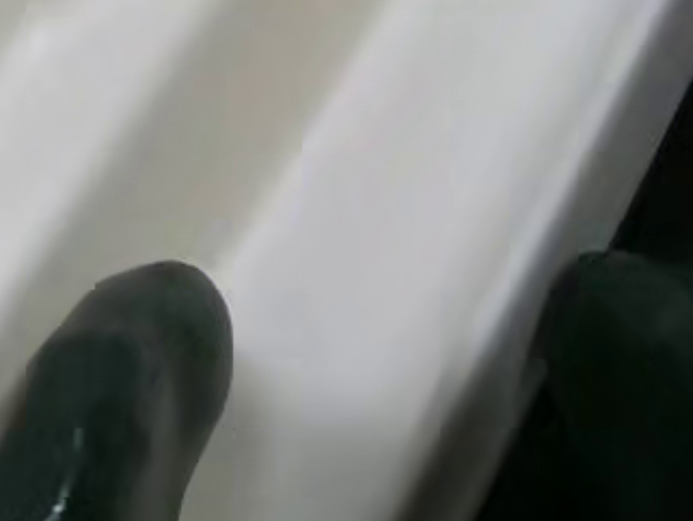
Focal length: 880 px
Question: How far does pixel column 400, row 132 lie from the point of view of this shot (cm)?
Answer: About 13.5 cm

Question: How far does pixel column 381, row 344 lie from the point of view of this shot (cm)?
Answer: About 11.3 cm

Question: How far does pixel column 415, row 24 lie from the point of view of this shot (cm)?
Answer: About 14.3 cm

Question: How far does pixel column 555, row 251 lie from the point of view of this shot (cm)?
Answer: About 11.2 cm

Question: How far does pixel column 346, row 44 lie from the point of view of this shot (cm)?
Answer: About 14.6 cm

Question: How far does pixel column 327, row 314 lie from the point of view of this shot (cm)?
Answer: About 12.2 cm

